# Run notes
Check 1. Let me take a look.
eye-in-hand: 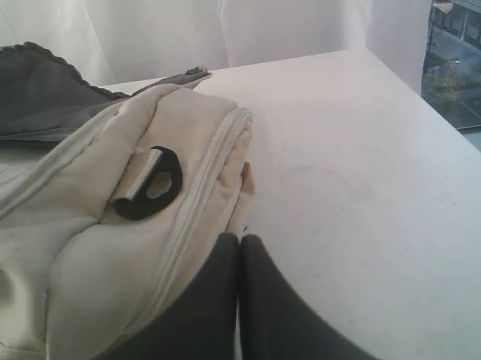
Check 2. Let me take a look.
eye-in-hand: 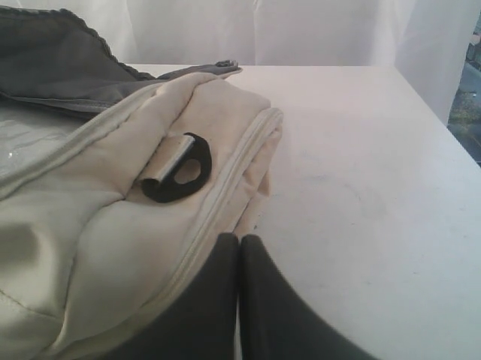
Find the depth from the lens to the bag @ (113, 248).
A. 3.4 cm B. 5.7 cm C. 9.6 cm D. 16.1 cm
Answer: D
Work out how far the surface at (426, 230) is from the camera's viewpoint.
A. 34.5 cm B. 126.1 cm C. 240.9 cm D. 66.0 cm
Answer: A
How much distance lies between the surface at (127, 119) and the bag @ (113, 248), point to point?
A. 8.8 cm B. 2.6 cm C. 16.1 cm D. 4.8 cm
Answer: A
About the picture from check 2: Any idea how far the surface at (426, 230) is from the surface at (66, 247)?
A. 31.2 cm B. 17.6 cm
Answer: A
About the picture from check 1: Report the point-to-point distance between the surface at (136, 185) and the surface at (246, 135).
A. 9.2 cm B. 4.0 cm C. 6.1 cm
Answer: A
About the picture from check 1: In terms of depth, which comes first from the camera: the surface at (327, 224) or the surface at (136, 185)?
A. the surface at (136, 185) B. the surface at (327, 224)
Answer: A
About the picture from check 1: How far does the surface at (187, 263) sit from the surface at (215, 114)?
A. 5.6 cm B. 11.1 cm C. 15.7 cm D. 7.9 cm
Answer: B
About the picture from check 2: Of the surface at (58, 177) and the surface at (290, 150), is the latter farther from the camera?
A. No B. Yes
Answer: B
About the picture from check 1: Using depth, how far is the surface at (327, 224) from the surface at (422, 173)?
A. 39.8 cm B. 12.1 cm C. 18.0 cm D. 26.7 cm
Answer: B
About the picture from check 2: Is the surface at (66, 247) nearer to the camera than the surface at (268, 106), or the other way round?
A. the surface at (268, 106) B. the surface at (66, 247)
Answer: B
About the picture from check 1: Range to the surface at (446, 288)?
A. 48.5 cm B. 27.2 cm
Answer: B
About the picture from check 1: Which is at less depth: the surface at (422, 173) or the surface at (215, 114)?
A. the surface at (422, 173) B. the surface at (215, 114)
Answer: B
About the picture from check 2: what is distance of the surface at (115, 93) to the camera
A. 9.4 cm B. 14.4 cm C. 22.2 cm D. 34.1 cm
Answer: D
